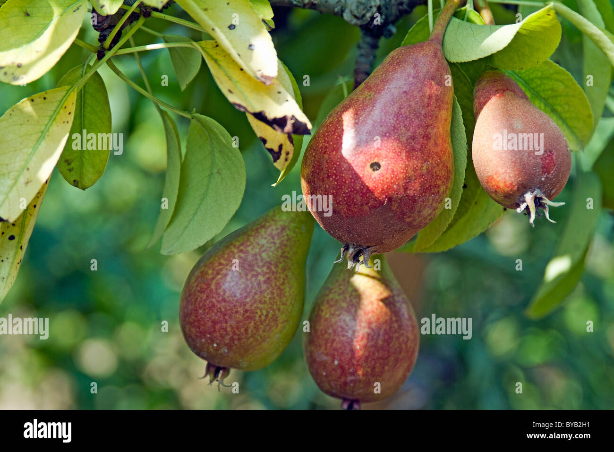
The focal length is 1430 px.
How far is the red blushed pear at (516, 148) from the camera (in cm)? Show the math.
Opposite edges: (488, 71), (553, 221)
Physical size ≈ 6.4 cm
Apparent size = √((553 − 488)² + (221 − 71)²) = 163 px
Distance from the camera = focal length × physical size / apparent size = 1430 × 6.4 / 163 = 56.1 cm
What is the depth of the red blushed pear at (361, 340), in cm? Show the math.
Opposite edges: (375, 256), (375, 402)
Physical size ≈ 6.4 cm
Apparent size = 402 − 256 = 146 px
Distance from the camera = focal length × physical size / apparent size = 1430 × 6.4 / 146 = 62.7 cm
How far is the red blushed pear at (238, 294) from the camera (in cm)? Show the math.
Opposite edges: (258, 217), (258, 369)
Physical size ≈ 6.6 cm
Apparent size = 369 − 217 = 152 px
Distance from the camera = focal length × physical size / apparent size = 1430 × 6.6 / 152 = 62.1 cm
